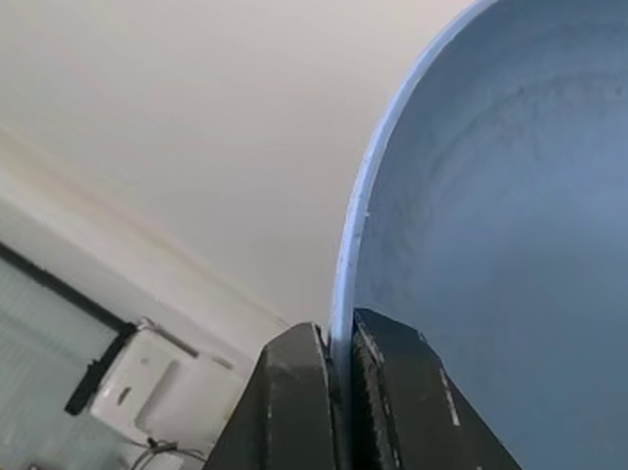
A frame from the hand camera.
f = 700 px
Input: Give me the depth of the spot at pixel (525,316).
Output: about 137 millimeters
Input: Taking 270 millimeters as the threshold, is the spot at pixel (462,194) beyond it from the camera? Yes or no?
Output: no
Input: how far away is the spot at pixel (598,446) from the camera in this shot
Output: about 129 millimeters
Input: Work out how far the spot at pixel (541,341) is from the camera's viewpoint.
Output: about 135 millimeters
